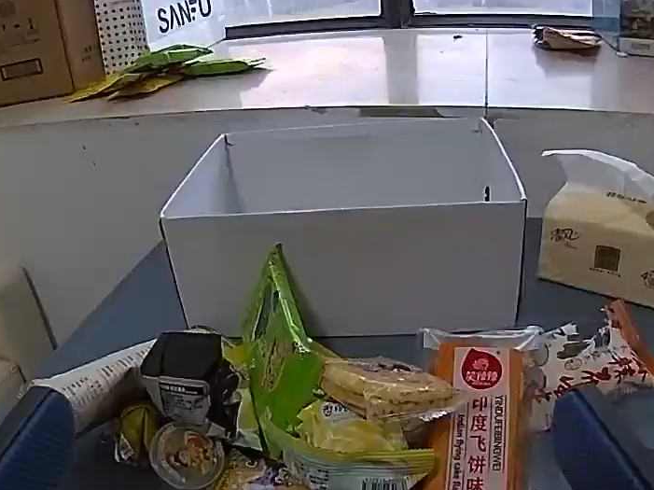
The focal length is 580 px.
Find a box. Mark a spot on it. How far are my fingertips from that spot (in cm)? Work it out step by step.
Where the fingertips would meet: at (312, 385), depth ≈ 12.9 cm
Box: at (398, 223), depth ≈ 42.0 cm
Forward = object depth - fingertip depth = 42.0 - 12.9 = 29.1 cm
Right of the fingertips ≈ 6.6 cm
Down from the fingertips ≈ -3.9 cm
Total distance = sqrt(forward^2 + right^2 + down^2) = sqrt(29.1^2 + 6.6^2 + (-3.9)^2) = 30.1 cm
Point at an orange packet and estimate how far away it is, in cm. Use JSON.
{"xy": [476, 476], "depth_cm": 30.0}
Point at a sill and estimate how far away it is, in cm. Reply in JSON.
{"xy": [393, 71], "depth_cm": 75.6}
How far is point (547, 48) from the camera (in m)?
0.811
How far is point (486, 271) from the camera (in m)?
0.432
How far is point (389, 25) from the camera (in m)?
1.102
